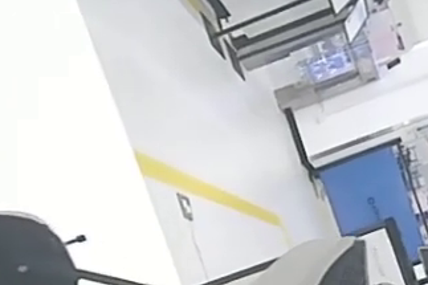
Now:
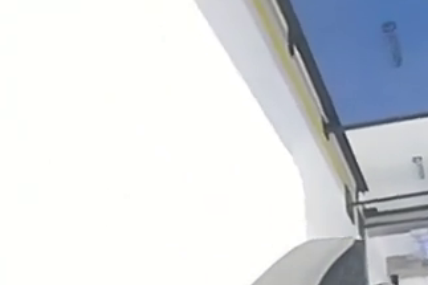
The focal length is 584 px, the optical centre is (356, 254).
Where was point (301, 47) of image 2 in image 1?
out of view
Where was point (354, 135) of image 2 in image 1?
out of view
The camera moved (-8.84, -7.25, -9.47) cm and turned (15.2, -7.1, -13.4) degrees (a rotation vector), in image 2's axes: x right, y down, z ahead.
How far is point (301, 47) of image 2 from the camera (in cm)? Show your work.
In image 1: out of view, so can't triangulate
Depth ≈ 211.8 cm
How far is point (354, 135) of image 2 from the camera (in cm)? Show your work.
In image 1: out of view, so can't triangulate
Depth ≈ 261.4 cm
